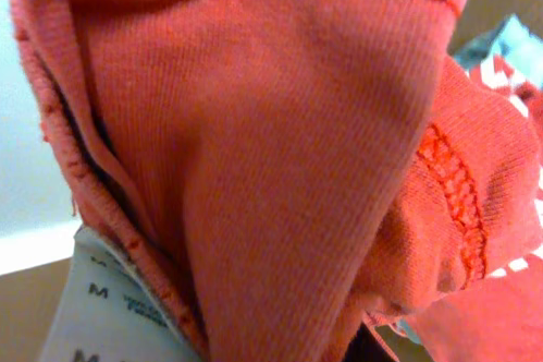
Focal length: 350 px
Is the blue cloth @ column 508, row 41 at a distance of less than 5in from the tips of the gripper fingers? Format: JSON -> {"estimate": false}
